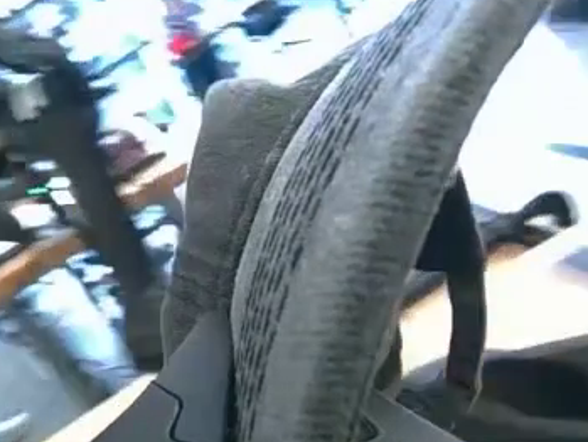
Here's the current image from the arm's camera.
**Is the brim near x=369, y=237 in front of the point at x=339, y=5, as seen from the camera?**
yes

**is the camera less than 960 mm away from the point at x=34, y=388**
no

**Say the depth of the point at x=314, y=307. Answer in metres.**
0.063 m

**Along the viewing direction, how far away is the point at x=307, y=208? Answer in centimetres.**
7.6 cm

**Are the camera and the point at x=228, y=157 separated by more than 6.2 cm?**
yes

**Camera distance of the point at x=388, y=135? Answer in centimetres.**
6.5 cm

